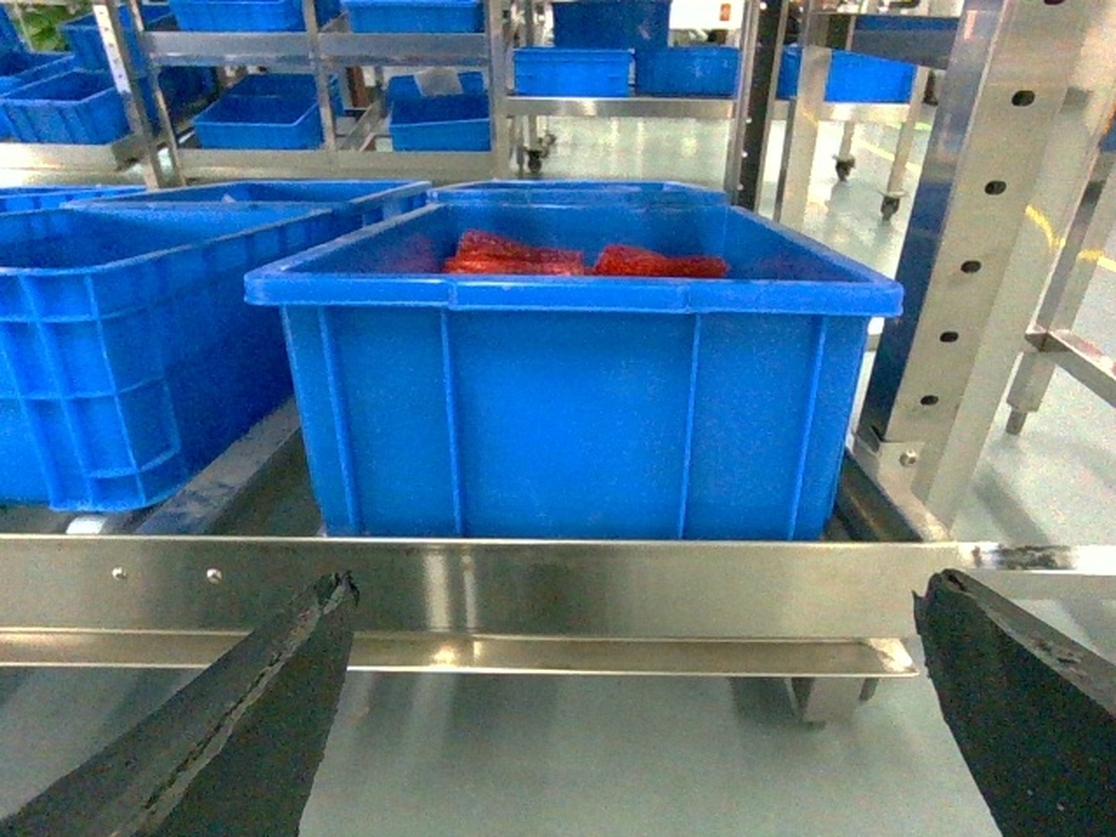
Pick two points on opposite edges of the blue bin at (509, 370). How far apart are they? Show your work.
True size ≈ 31.2 cm
Endpoints: (294, 367), (857, 375)
Size in pixels = √((857 − 294)² + (375 − 367)²) = 563 px
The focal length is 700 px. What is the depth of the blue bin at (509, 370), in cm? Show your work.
Distance from the camera = focal length × true size ÷ size in pixels = 700 × 31.2 ÷ 563 = 38.8 cm
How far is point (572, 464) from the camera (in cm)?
40.9
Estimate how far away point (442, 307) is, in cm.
36.2
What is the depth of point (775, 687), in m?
0.754
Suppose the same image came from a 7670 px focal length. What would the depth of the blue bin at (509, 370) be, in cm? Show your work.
Distance from the camera = focal length × true size ÷ size in pixels = 7670 × 31.2 ÷ 563 = 425.1 cm
